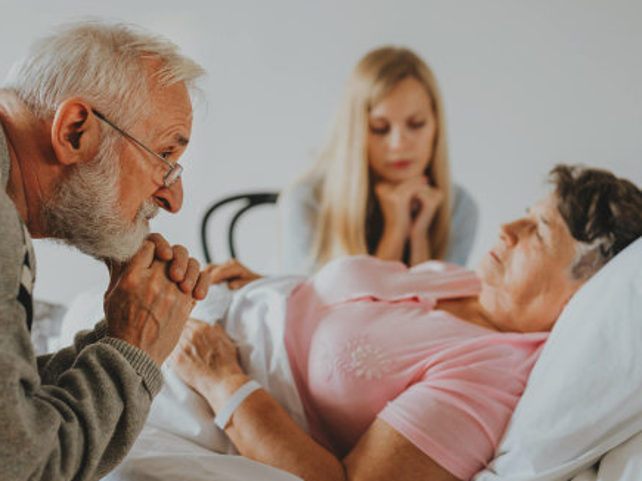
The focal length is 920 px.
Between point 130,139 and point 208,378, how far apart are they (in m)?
0.51

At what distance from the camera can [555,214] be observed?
5.69 ft

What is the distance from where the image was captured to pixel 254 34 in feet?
13.7

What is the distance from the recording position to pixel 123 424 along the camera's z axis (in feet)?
3.52

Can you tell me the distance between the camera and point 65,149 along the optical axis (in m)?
1.18

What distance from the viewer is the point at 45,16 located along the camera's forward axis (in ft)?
13.9

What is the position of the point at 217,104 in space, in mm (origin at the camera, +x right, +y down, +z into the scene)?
(-466, -618, 4216)

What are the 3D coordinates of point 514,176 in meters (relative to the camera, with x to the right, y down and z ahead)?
(0.86, -0.28, 4.05)

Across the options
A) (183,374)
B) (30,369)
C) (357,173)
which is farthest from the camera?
(357,173)

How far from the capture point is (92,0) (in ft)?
13.9

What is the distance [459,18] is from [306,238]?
61.2 inches

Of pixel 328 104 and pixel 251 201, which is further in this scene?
pixel 328 104

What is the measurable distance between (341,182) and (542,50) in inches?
57.7

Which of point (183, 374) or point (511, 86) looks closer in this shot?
point (183, 374)

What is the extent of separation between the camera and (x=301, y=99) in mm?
4169

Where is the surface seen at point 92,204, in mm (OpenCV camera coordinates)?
(-297, -47, 1220)

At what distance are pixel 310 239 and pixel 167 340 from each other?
186 cm

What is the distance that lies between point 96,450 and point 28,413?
0.32 ft

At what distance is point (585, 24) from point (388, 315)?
8.99 feet

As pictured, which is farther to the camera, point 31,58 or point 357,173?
point 357,173

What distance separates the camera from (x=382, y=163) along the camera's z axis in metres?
3.08

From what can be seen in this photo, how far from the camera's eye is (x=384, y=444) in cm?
141

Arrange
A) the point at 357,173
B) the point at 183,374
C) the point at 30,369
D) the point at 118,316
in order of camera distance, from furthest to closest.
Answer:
the point at 357,173 → the point at 183,374 → the point at 118,316 → the point at 30,369
